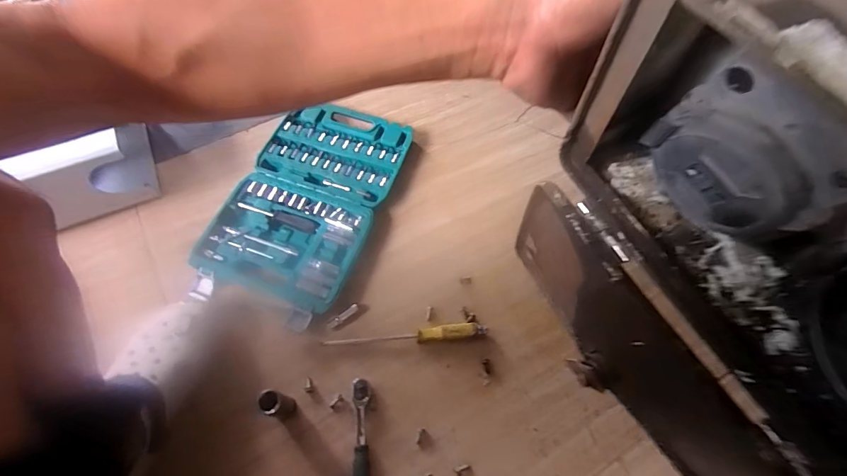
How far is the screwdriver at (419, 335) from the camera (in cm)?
58.5
